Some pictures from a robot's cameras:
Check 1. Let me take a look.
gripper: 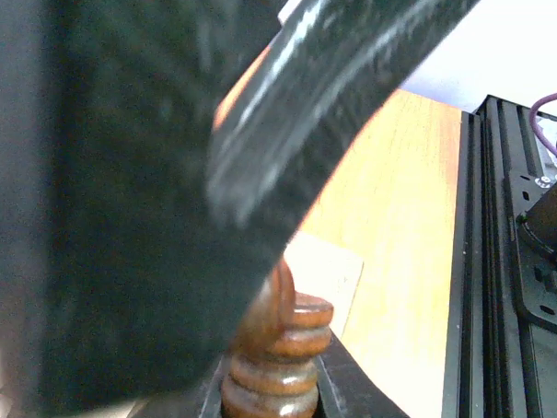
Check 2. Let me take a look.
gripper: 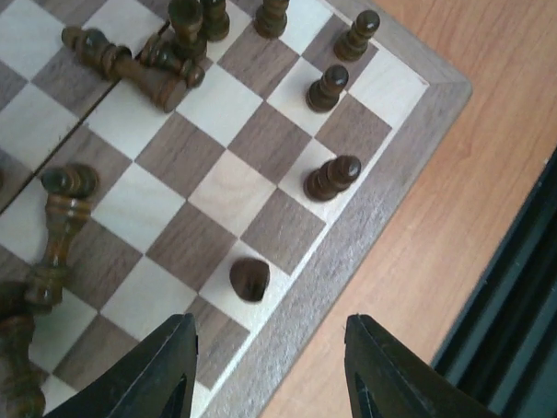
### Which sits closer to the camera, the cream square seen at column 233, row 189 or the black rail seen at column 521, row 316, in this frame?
the cream square

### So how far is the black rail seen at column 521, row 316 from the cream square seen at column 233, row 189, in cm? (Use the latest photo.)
19.5 cm

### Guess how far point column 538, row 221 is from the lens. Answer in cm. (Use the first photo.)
32.9 cm

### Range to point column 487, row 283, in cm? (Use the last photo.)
24.0 cm

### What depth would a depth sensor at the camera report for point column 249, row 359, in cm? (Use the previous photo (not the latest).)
6.4 cm

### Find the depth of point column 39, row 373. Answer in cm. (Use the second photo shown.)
14.6 cm

